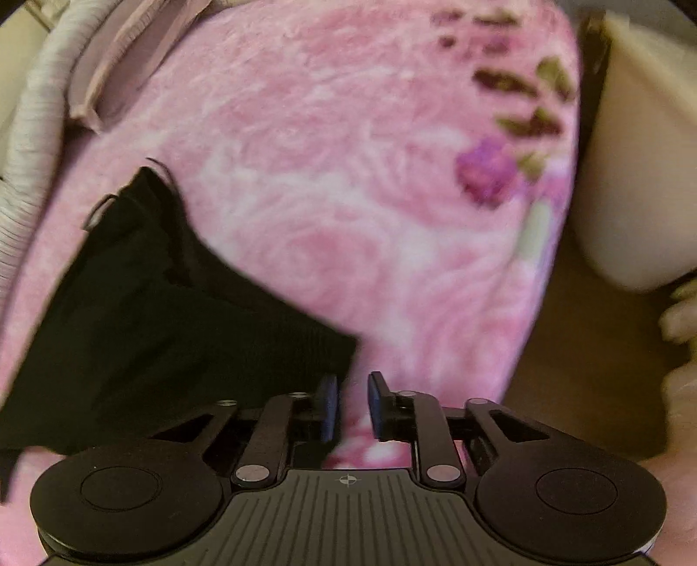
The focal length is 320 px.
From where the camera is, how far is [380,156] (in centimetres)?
23.3

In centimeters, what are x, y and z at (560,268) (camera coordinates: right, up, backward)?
(52.1, 8.5, -67.3)

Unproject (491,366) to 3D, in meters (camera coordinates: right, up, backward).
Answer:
(0.083, -0.037, -0.175)

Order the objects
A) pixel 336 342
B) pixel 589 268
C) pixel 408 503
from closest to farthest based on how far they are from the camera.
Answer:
1. pixel 408 503
2. pixel 336 342
3. pixel 589 268

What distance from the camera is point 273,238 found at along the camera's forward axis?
0.241 meters

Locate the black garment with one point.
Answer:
(152, 314)

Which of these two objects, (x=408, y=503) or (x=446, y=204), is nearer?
(x=408, y=503)

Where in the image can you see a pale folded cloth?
(130,57)

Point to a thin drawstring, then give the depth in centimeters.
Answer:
(163, 167), 34.0 centimeters

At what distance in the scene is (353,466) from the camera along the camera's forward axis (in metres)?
0.177

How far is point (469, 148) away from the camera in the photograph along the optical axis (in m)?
0.211

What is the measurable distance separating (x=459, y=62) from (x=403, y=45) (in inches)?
2.92

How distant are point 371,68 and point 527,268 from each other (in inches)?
10.07

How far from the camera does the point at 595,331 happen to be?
2.015 feet

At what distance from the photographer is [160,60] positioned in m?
0.469

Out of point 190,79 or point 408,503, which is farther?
point 190,79

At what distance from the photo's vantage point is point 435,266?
19.9cm

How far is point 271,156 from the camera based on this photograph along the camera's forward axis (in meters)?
0.272

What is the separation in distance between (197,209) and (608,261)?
77.8 centimetres

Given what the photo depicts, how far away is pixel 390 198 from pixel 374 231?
0.029 meters
